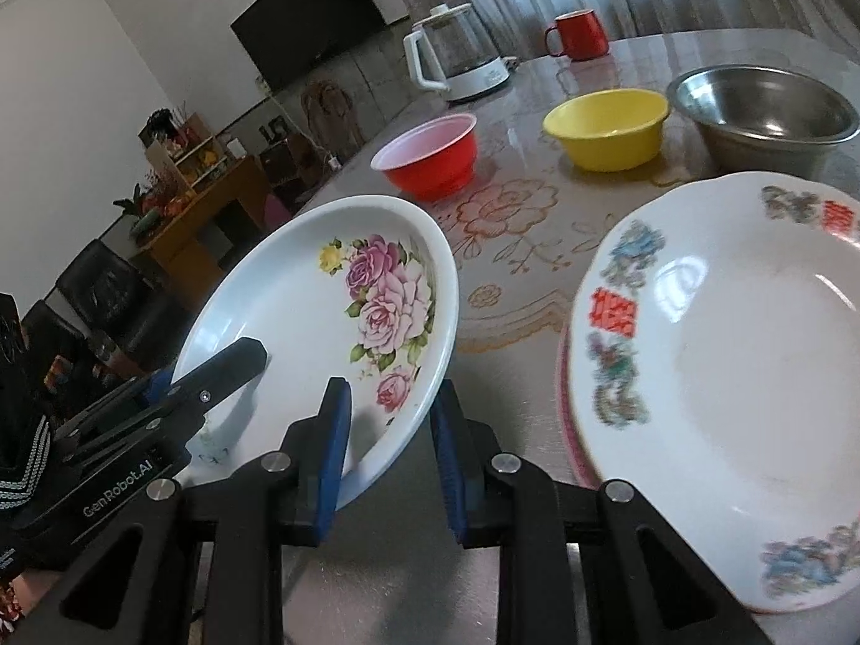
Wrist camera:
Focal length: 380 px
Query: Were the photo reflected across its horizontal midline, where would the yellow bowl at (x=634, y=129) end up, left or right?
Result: Right.
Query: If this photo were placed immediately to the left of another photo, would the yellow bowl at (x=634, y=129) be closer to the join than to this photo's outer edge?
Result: Yes.
